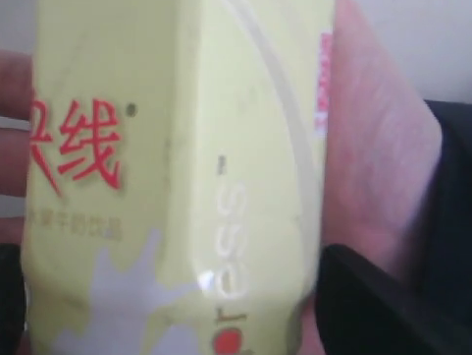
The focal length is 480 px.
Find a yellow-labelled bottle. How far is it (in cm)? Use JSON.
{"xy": [171, 125], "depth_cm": 7.7}
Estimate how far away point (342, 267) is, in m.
0.104
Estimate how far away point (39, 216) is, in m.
0.088
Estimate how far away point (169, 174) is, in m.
0.078
